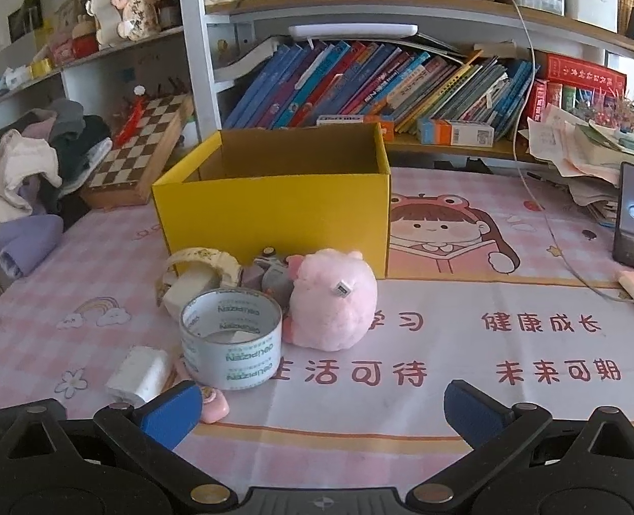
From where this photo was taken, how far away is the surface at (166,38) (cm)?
It's roughly 87 centimeters from the lens.
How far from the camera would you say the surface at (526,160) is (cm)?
The camera is 63 centimeters from the surface at (526,160).
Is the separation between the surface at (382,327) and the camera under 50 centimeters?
yep
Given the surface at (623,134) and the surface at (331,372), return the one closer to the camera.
Should be the surface at (331,372).
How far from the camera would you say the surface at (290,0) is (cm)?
Roughly 56 centimeters from the viewpoint.
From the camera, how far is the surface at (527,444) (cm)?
Close to 6 centimeters.
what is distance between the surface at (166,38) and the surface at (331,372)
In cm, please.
Roughly 100 centimeters.
